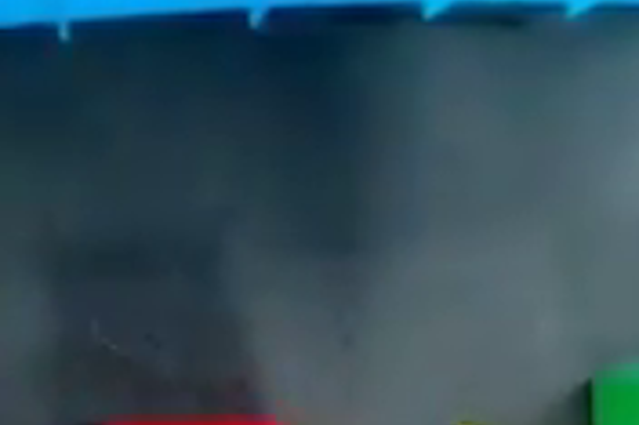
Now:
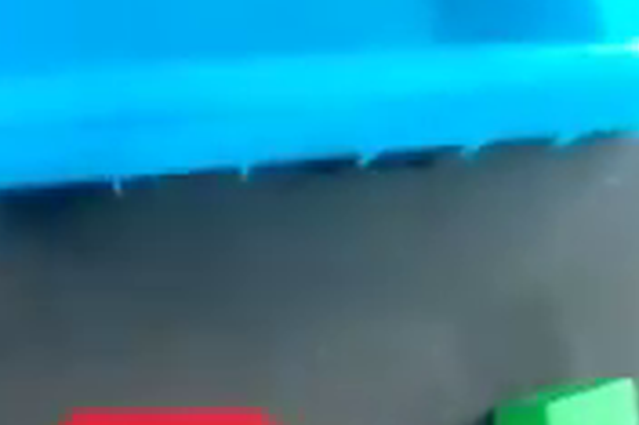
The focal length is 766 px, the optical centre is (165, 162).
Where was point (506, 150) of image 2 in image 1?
[616, 17]
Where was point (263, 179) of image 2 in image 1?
[283, 30]
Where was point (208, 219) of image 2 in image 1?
[200, 89]
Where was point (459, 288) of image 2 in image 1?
[552, 205]
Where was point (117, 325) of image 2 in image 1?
[61, 243]
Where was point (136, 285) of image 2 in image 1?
[89, 184]
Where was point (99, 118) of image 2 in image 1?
out of view
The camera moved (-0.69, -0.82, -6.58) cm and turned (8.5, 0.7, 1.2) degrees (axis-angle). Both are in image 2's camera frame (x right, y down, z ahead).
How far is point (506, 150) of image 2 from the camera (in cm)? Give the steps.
Match in image 1: (616, 17)
Lens distortion: too large to triangulate
Depth: about 21.5 cm
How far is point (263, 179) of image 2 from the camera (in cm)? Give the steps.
Match in image 1: (283, 30)
Lens distortion: small
Corrected for the turn = (283, 30) rotated by (-8.5, -0.7, -1.2) degrees = (270, 143)
Shift in y = 143 - 179 = -36 px
Pixels from centre = 143 - 162 = -19 px
Depth = (focal length * move down - pixels from centre * move ahead) / shift = (766 * (-0.82) - (-19) * (-6.58)) / (-36) = (-628.12 - 125.02) / (-36) = -753.14 / (-36) = 20.9 cm
